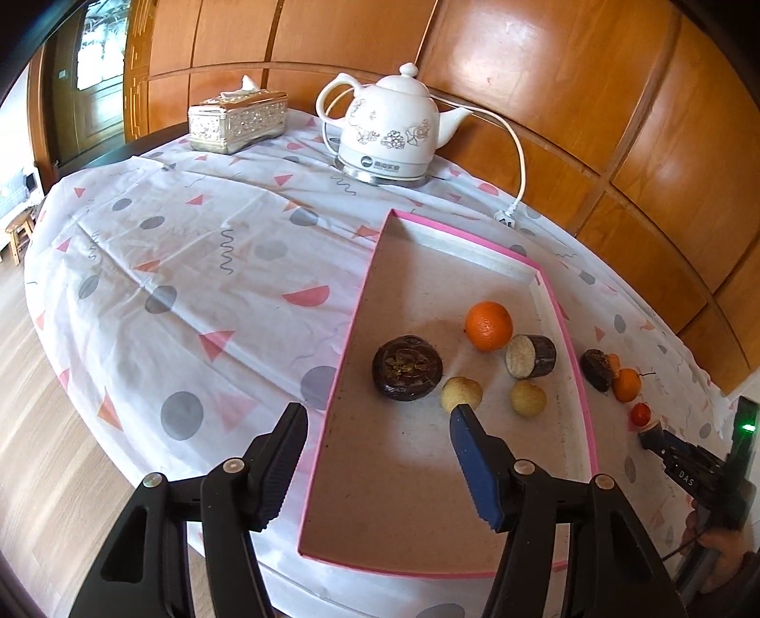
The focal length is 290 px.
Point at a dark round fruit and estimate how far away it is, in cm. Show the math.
Position in the image: (407, 368)
Endpoints: (375, 384), (437, 353)
Size in the image = sqrt((437 - 375)**2 + (384 - 353)**2) = 69 px
Actual size ~ 4.4 cm
Distance = focal length * actual size / size in the image = 290 * 4.4 / 69 = 18.5 cm
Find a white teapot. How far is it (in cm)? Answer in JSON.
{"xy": [394, 127], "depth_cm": 32.5}
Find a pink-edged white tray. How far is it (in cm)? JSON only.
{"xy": [389, 503], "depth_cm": 14.1}
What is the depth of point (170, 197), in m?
0.28
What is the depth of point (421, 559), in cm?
12.2
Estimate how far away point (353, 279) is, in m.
0.25
